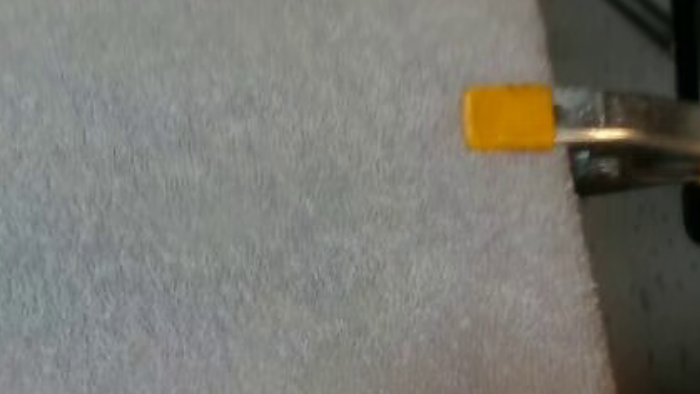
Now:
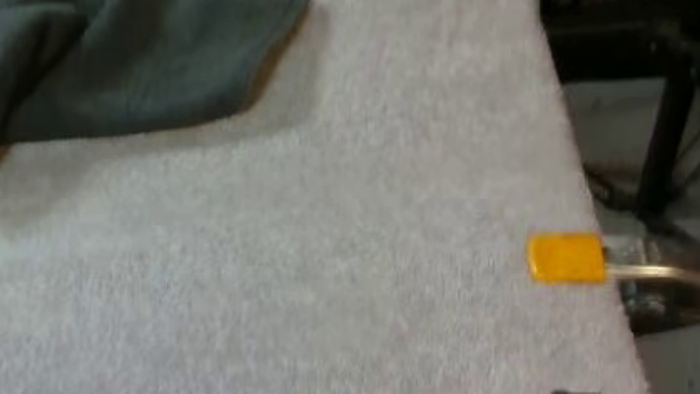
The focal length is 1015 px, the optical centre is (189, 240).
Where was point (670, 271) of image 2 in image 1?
[633, 134]
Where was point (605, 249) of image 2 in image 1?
[557, 108]
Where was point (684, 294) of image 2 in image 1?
[644, 157]
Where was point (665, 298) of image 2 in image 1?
[621, 161]
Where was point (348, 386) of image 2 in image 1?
[241, 290]
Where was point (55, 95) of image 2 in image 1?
out of view
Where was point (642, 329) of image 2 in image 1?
[586, 192]
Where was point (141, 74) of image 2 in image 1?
out of view
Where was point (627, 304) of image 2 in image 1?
[574, 169]
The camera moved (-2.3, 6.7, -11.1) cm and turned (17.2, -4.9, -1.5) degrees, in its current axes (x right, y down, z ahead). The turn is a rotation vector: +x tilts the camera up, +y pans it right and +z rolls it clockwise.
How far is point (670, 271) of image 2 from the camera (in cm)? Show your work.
Match in image 1: (633, 134)
Lens distortion: small
Without the rotation = (633, 134) rotated by (-17.2, 4.9, 1.5) degrees = (748, 458)
Shift in y = 458 - 271 = 187 px
Pixels from centre = 458 - 240 = 218 px
Depth = (focal length · move down - pixels from centre · move ahead) / shift = (1015 · 6.7 - 218 · (-11.1)) / 187 = (6800.5 - (-2419.8)) / 187 = 9220.3 / 187 = 49.3 cm
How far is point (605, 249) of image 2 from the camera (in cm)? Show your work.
Match in image 1: (557, 108)
Lens distortion: small
Without the rotation = (557, 108) rotated by (-17.2, 4.9, 1.5) degrees = (662, 427)
Shift in y = 427 - 249 = 178 px
Pixels from centre = 427 - 240 = 187 px
Depth = (focal length · move down - pixels from centre · move ahead) / shift = (1015 · 6.7 - 187 · (-11.1)) / 178 = (6800.5 - (-2075.7)) / 178 = 8876.2 / 178 = 49.9 cm
